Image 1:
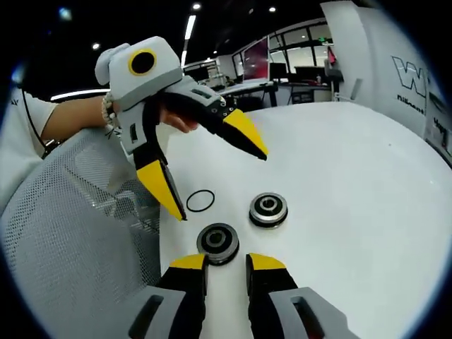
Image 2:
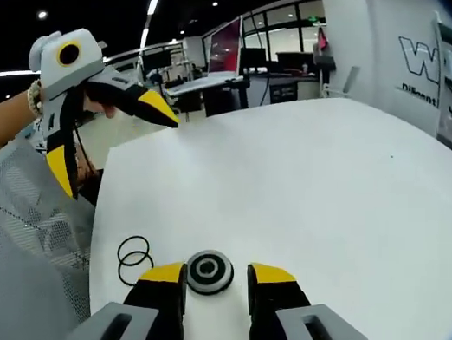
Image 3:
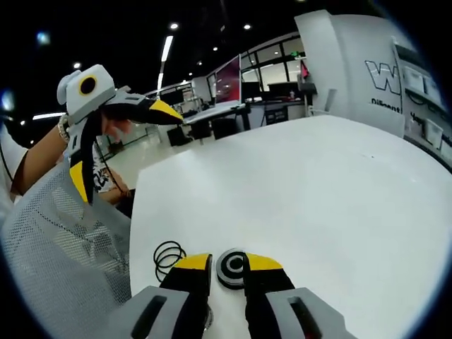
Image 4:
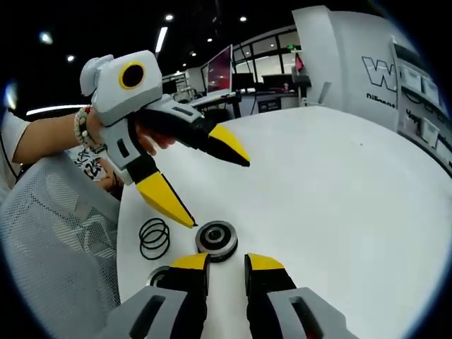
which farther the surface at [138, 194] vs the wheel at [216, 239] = The surface at [138, 194]
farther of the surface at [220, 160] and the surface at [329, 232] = The surface at [220, 160]
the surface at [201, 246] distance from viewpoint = 13 cm
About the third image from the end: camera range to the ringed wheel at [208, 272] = 14 cm
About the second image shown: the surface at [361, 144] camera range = 32 cm
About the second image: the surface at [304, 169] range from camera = 27 cm
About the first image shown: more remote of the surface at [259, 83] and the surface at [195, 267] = The surface at [259, 83]
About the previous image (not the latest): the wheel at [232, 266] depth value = 13 cm
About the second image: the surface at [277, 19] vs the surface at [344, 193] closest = The surface at [344, 193]
